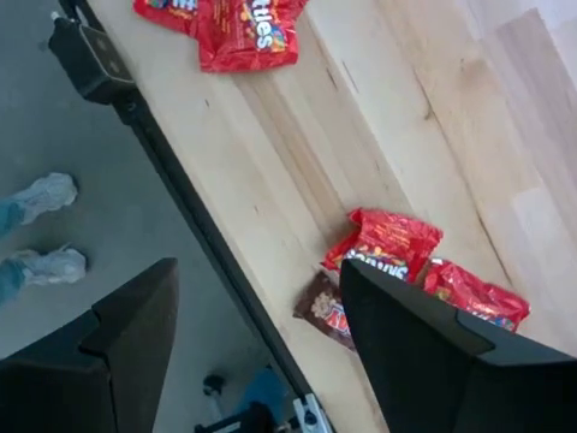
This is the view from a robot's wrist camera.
Query: Robot, how far are your fingertips from the red pack at (x=456, y=286)?
Result: 24.7 cm
Query: How far must the fingertips go to be at the red candy packet at (x=244, y=34)?
Result: 22.5 cm
